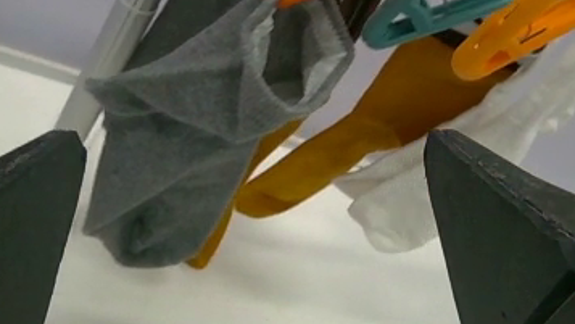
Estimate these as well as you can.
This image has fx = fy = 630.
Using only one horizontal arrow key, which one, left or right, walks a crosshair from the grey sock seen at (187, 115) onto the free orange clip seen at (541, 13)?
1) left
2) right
2
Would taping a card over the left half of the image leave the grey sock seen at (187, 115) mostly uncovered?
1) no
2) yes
1
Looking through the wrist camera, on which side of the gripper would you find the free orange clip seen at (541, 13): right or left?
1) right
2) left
1
